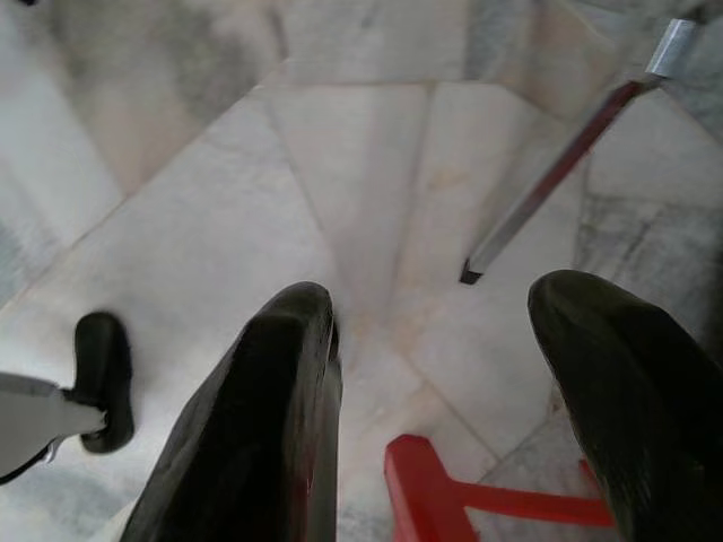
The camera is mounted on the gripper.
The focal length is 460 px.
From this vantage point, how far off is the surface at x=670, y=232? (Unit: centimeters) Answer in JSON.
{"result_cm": 65.1}

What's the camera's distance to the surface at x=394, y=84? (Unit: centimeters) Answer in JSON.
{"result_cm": 61.1}

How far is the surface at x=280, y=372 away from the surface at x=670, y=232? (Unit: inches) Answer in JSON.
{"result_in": 29.4}

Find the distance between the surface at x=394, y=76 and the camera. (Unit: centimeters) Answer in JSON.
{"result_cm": 61.0}

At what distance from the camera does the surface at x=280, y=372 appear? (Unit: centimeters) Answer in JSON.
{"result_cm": 6.3}

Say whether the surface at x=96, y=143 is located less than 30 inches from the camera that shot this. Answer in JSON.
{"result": true}

